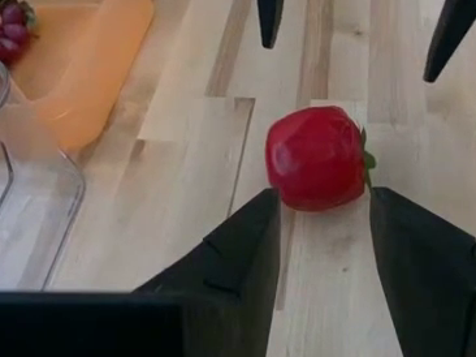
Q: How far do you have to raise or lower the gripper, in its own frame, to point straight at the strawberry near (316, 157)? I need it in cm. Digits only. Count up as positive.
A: -3.8
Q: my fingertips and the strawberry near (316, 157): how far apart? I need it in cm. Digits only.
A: 12.2
